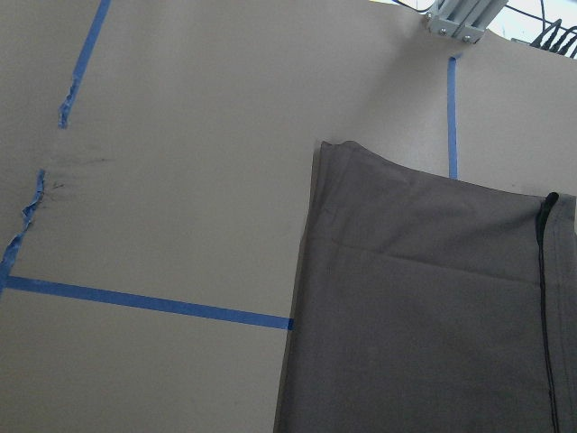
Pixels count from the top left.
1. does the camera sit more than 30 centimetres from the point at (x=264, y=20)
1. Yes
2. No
1
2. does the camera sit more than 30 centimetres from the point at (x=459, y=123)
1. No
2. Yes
2
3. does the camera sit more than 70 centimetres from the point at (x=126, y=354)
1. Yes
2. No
2
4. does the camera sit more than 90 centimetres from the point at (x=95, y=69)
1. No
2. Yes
1
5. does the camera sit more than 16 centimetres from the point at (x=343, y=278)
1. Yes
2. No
1
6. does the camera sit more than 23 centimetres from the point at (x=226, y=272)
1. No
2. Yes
2
